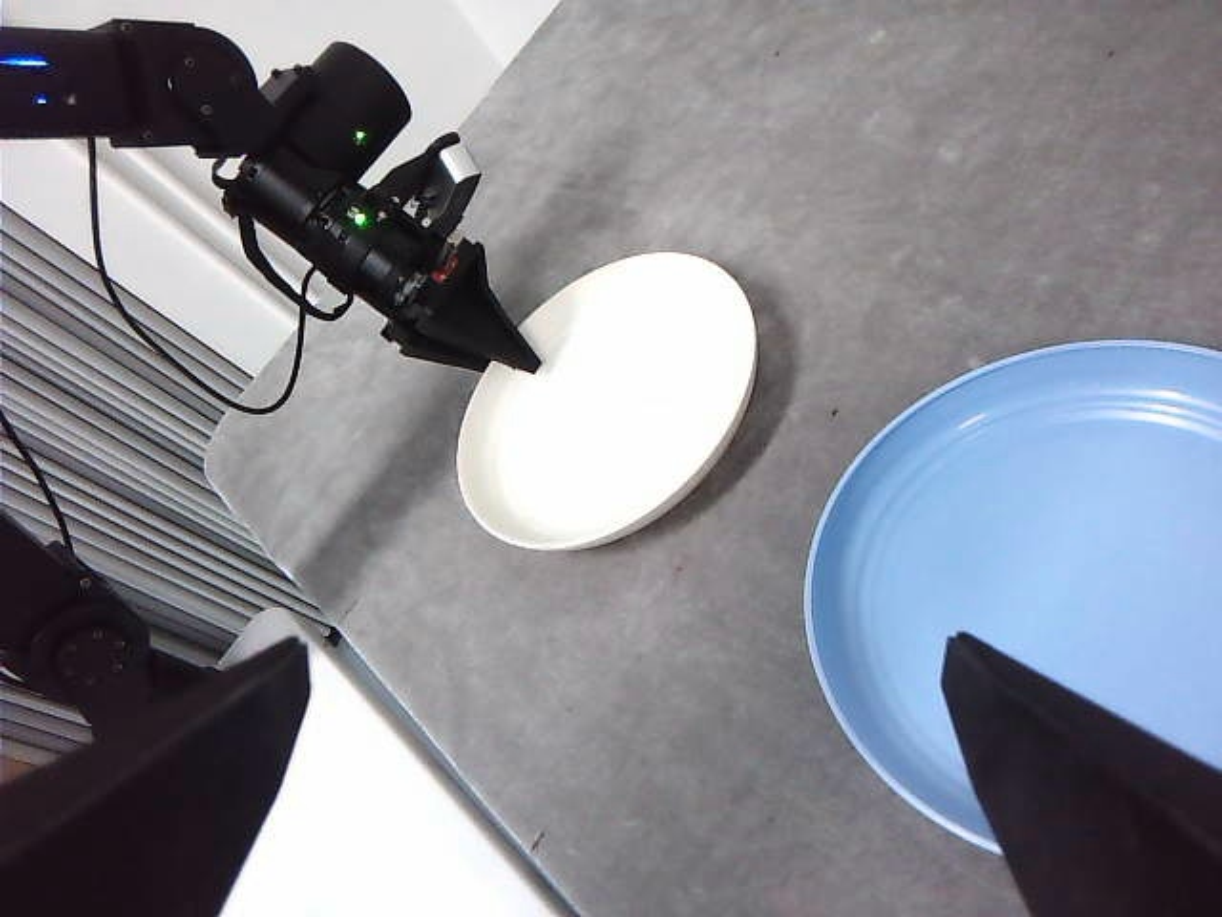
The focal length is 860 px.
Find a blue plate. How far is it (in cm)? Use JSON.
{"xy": [1033, 511], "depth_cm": 33.9}
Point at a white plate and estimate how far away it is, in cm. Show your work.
Location: (579, 449)
Opposite edges: (485, 527), (732, 280)
Size in the image = sqrt((732 - 485)^2 + (527 - 280)^2) = 349 px
Actual size: about 19.2 cm
Distance = focal length * actual size / size in the image = 860 * 19.2 / 349 = 47.3 cm
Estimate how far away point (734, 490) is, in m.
0.430
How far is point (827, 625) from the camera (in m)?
0.347
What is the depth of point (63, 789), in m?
0.081
